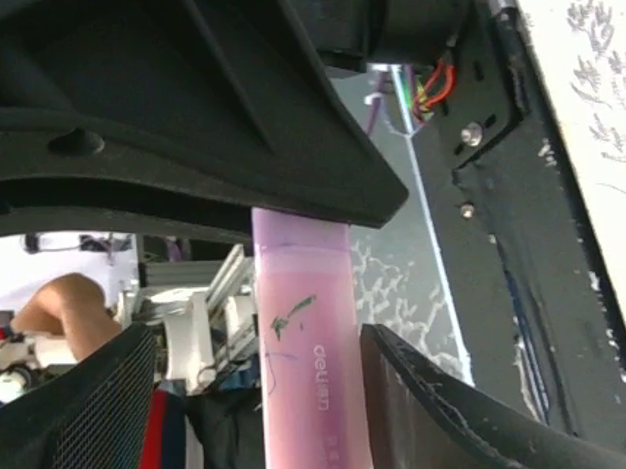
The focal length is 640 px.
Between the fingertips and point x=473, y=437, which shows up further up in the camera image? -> the fingertips
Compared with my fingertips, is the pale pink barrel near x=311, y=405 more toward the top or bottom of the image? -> bottom
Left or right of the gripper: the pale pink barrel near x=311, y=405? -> right
